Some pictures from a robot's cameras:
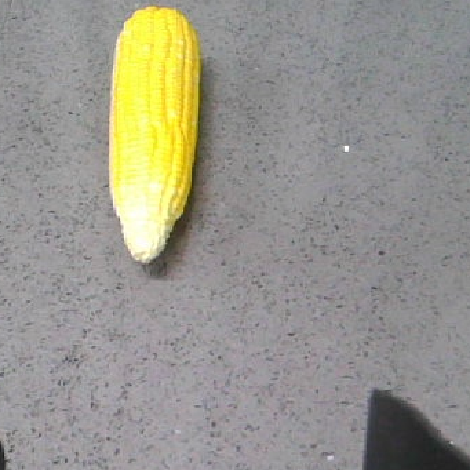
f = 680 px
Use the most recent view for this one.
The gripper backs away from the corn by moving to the right.
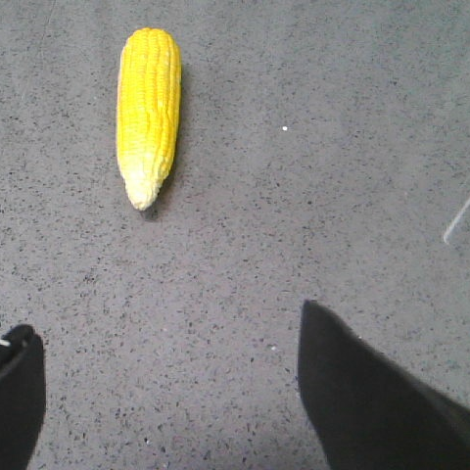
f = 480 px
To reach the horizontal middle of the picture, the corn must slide right.
